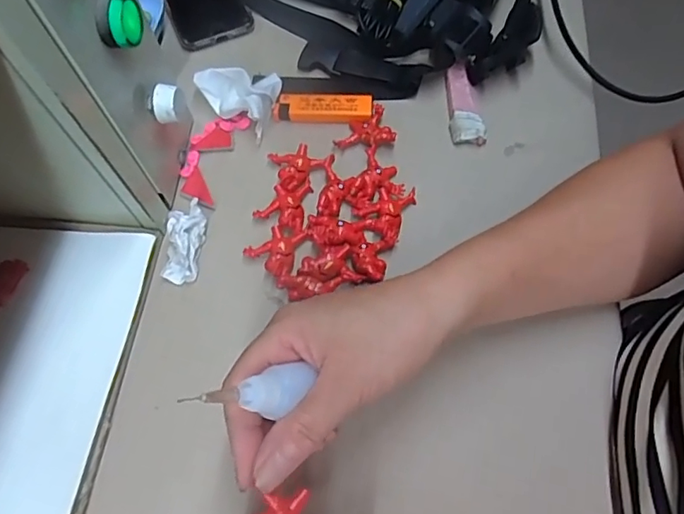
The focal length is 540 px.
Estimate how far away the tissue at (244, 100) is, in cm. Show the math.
Opposite edges: (193, 82), (281, 82)
Actual size ≈ 7.2 cm
Size in pixels = 281 − 193 = 88 px
Depth = focal length × actual size ÷ size in pixels = 540 × 7.2 ÷ 88 = 44.2 cm
